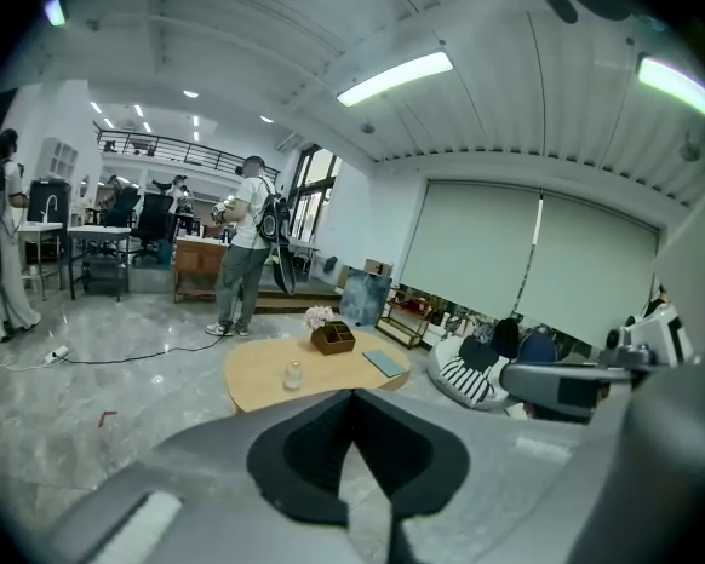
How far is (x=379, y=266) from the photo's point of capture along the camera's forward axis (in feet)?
9.320

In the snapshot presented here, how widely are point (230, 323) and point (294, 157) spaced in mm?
6248

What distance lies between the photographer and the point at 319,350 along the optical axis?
0.881 m

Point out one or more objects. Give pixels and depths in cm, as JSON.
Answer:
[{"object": "backpack", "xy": [271, 219], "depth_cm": 129.4}, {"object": "container", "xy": [294, 375], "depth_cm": 56.4}]

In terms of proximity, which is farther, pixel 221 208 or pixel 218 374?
pixel 221 208

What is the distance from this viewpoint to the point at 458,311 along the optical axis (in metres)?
2.231

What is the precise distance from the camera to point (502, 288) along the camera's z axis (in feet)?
6.186

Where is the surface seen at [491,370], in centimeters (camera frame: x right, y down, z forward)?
(144.5, 89.3, 150.8)

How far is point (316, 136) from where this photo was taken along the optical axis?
2362 mm

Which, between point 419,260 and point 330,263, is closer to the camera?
point 419,260

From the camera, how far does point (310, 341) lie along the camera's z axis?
93.9 centimetres

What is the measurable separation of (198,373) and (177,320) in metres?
0.825

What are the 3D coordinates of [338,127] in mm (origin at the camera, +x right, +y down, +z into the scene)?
(-189, -2324, 2317)

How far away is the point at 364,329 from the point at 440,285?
1233mm

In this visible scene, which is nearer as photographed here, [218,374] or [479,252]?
[218,374]

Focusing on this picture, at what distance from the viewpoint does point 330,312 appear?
2.876 feet

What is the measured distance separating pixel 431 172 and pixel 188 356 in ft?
11.375

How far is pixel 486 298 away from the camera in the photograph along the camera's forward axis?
200.3cm
